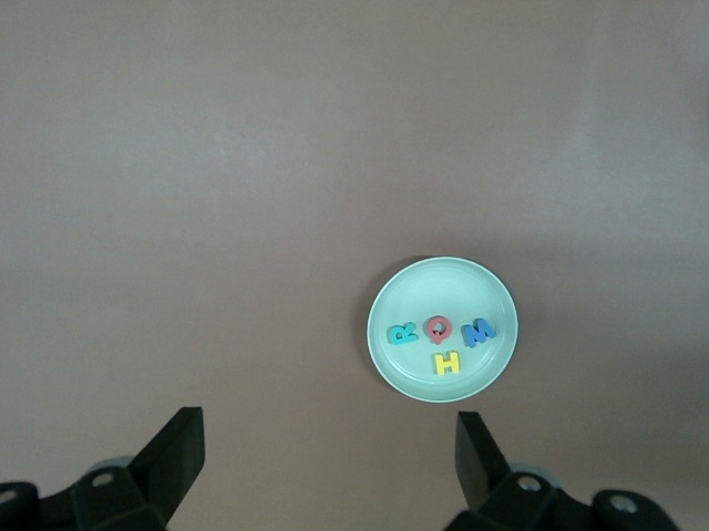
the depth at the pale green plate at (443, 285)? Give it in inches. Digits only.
22.7

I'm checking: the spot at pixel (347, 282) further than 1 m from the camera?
No.

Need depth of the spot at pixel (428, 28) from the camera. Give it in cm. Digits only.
52.5

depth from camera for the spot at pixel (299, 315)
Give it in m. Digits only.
0.583

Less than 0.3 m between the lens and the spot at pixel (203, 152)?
No.

